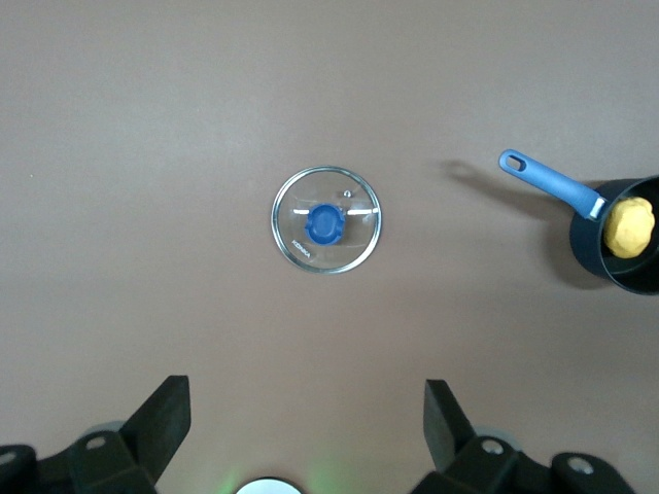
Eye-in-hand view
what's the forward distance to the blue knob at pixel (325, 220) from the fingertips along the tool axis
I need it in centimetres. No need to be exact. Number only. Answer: 43
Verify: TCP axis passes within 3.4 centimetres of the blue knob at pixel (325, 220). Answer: no
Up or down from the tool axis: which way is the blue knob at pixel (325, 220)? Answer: up
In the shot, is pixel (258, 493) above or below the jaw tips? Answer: below
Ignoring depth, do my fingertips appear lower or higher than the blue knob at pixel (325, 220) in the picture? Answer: lower
